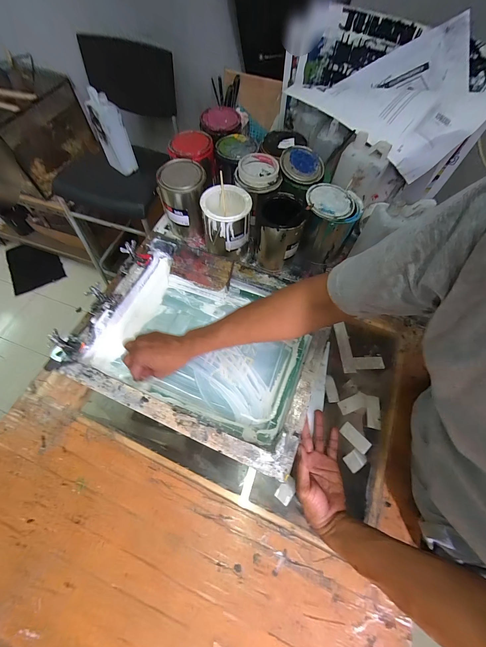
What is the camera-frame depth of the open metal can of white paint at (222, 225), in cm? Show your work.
Opposite edges: (226, 184), (226, 257)
Actual size across the line of sight ≈ 16.8 cm
Size in the image = 257 − 184 = 73 px
Focal length ≈ 260 px
Depth = focal length × actual size / size in the image = 260 × 16.8 / 73 = 59.8 cm
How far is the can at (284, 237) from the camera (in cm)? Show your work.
Opposite edges: (286, 193), (267, 271)
Actual size across the line of sight ≈ 18.7 cm
Size in the image = √((286 − 267)² + (271 − 193)²) = 80 px
Depth = focal length × actual size / size in the image = 260 × 18.7 / 80 = 60.8 cm
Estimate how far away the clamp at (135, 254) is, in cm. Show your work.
Opposite edges: (125, 243), (150, 262)
Actual size across the line of sight ≈ 7.1 cm
Size in the image = √((150 − 125)² + (262 − 243)²) = 31 px
Depth = focal length × actual size / size in the image = 260 × 7.1 / 31 = 59.5 cm
